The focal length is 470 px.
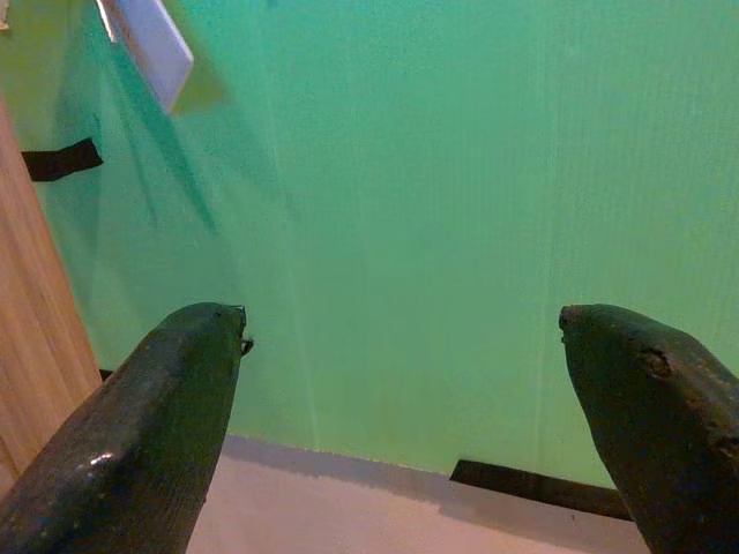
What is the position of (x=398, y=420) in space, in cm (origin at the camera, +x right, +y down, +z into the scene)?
(1.7, 8.6, 27.0)

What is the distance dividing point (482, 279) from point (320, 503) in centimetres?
21.9

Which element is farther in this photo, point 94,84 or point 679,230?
point 94,84

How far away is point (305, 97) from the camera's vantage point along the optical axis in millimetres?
214

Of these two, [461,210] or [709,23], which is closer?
[709,23]

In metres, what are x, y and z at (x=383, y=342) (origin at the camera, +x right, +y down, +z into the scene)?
(0.008, 0.038, 0.253)

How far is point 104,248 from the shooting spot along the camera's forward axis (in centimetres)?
29.2

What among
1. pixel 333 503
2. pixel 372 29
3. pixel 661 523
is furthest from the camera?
pixel 333 503

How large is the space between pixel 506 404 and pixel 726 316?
0.104m

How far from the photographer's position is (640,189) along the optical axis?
187 millimetres

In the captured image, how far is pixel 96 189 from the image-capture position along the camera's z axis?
275 mm

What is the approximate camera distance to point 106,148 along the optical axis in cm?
26.0

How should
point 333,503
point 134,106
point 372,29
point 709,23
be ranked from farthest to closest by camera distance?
point 333,503
point 134,106
point 372,29
point 709,23

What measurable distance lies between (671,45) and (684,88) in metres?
0.016

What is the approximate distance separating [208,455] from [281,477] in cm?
29.1

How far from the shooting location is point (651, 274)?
19.8cm

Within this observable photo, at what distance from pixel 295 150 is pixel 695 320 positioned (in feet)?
0.638

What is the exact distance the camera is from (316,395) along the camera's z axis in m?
0.282

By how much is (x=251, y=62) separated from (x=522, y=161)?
5.13 inches

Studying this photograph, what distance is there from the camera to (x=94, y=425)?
5.7 centimetres

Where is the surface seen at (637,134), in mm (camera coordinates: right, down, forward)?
(104, -53, 180)

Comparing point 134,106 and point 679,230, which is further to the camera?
point 134,106

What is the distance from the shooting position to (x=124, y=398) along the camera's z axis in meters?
0.061
